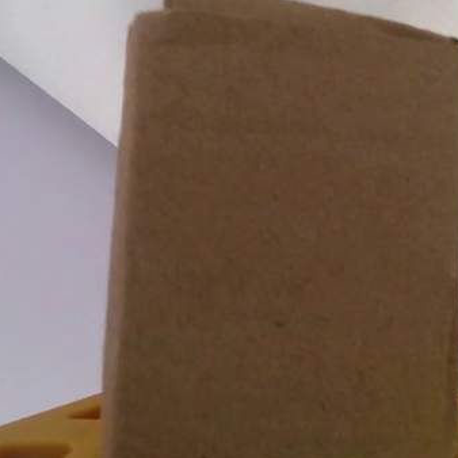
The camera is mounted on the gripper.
Operator: Please tell me the depth of the paper box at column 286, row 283 as seen from the camera.
Robot: 60 mm
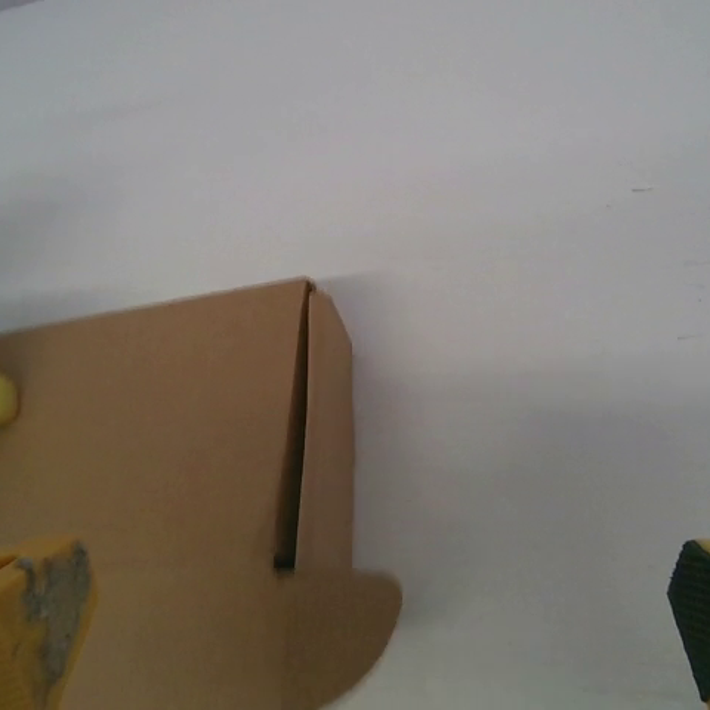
Operator: Please tell me the depth of the box at column 156, row 445 as seen from the camera.
Robot: 192 mm
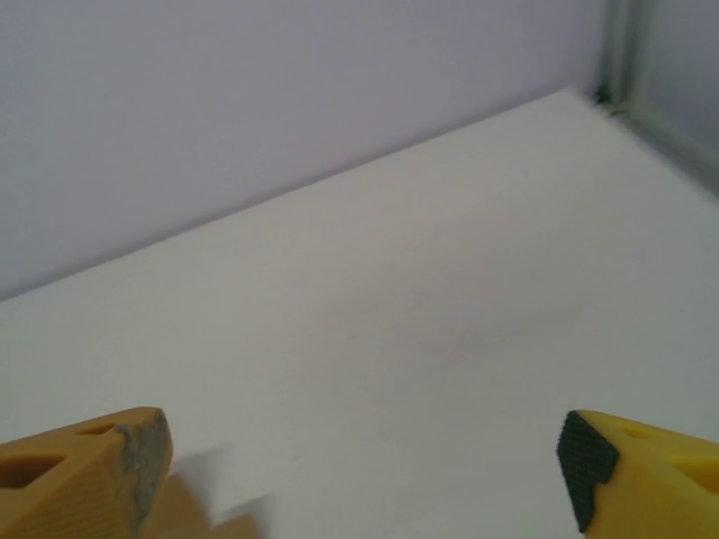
Operator: Please tell me the depth of the paper box at column 192, row 522 as seen from the camera.
Robot: 298 mm
